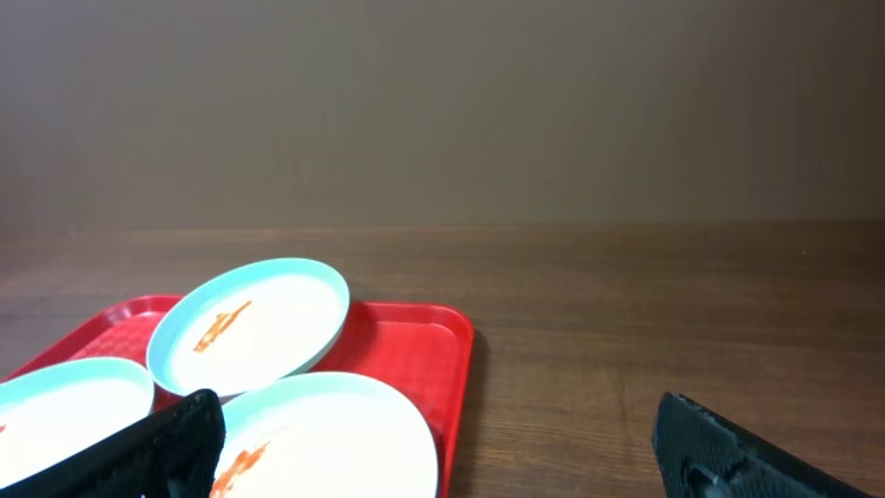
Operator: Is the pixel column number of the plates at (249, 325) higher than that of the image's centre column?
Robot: No
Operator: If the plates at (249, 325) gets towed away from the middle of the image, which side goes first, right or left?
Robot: Left
